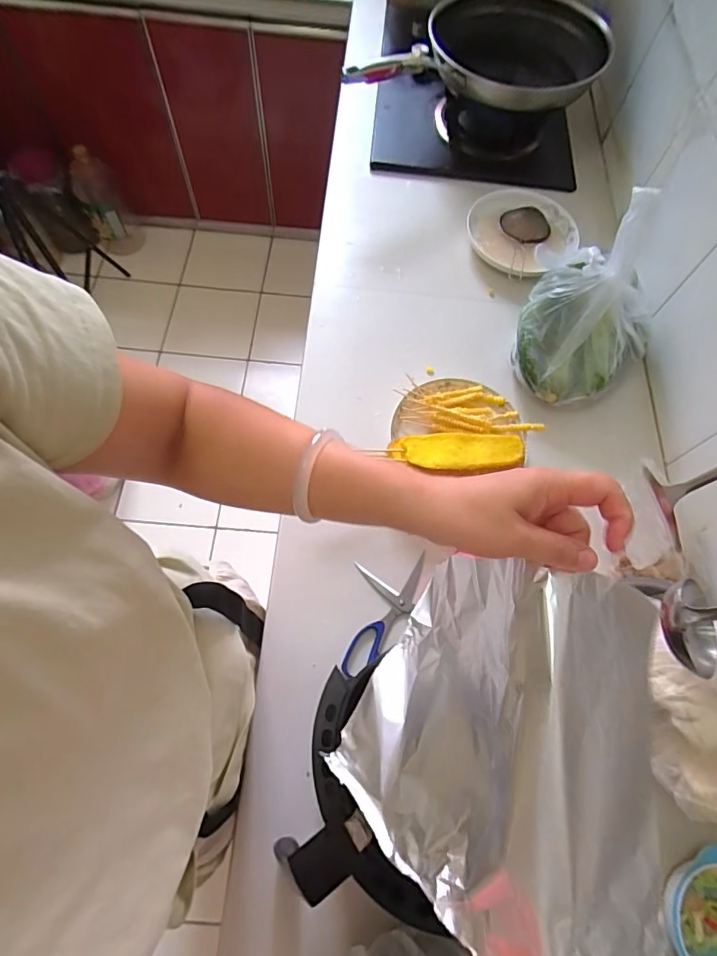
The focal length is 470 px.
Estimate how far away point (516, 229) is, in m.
0.861
